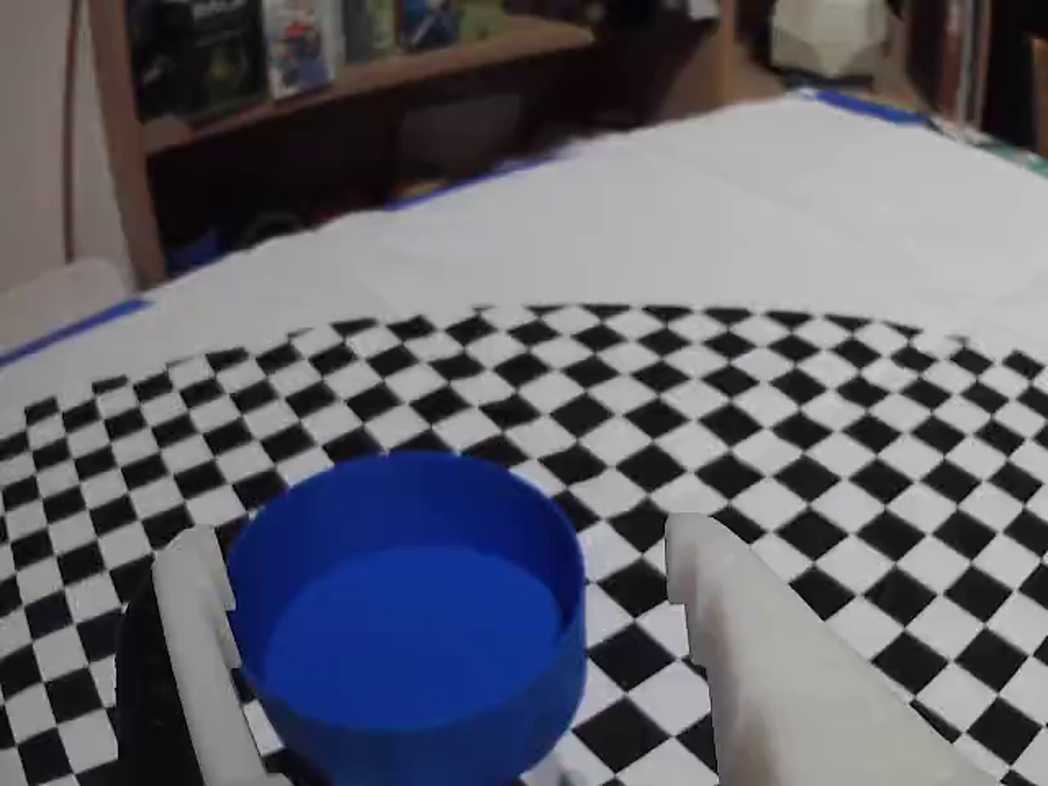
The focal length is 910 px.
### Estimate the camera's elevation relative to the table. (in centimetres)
Approximately 20.9 cm

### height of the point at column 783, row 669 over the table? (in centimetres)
Approximately 13.9 cm

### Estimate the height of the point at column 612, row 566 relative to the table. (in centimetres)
Approximately 0.0 cm

